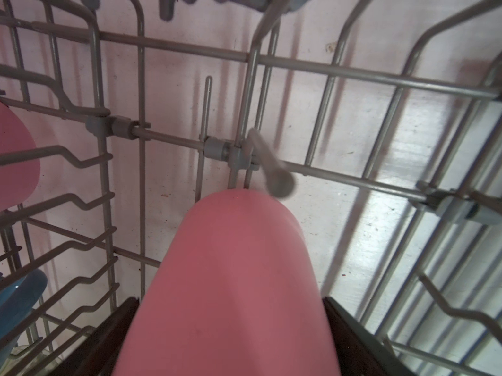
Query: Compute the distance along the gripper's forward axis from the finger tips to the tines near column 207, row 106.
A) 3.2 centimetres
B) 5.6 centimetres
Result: B
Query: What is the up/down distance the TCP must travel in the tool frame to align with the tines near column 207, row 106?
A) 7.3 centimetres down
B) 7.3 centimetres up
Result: B
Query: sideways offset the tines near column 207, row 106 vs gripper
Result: 1.0 centimetres to the left
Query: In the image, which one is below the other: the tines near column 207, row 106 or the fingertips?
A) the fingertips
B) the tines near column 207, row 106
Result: A
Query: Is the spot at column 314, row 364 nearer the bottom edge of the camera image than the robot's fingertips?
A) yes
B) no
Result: A
